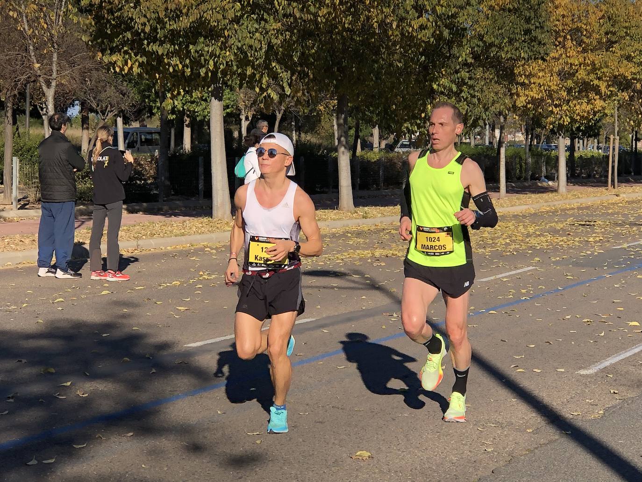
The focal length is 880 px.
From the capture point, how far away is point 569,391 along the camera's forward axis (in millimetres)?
6320

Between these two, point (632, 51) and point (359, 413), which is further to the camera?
point (632, 51)

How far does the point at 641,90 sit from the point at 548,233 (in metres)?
24.6

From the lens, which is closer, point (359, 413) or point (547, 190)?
point (359, 413)

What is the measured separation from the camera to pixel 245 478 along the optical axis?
4.55m

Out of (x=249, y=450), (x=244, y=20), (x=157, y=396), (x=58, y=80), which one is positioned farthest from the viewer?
(x=58, y=80)

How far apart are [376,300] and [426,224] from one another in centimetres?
464

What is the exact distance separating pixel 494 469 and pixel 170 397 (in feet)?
7.96

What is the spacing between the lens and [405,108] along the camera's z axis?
24.0 metres

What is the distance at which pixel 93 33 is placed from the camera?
59.6 ft

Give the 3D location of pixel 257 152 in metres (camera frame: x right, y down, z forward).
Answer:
(-0.39, -0.54, 5.32)

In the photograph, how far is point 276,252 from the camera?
16.7ft

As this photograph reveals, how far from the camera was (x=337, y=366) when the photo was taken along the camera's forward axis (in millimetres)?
7012

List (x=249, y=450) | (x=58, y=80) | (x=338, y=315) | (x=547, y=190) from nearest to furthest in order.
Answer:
(x=249, y=450) → (x=338, y=315) → (x=58, y=80) → (x=547, y=190)

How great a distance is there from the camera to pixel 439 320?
888cm

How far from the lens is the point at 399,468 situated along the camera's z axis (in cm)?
471

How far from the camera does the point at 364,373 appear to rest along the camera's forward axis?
6.79 metres

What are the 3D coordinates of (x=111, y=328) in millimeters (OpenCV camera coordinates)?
(-2032, 847, 8500)

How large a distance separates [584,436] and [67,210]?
8.05m

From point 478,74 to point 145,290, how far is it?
1750cm

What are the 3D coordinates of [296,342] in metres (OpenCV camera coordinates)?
(-0.22, 0.91, 7.86)

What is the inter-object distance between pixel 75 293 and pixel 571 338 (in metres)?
5.79

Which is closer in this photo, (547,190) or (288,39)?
(288,39)
